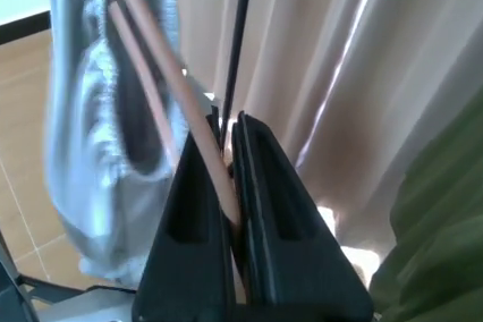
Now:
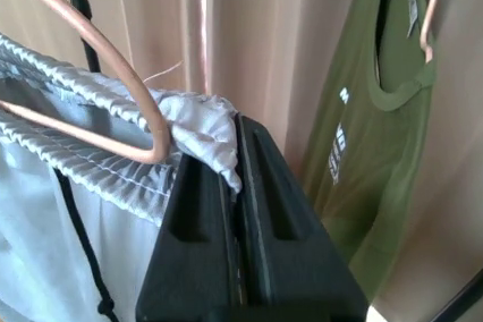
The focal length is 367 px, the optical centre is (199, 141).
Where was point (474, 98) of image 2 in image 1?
out of view
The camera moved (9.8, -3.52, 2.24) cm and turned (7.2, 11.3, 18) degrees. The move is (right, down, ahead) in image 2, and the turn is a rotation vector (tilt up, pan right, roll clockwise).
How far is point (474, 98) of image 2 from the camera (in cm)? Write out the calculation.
In image 1: out of view, so can't triangulate
Depth by eye ~ 49.6 cm
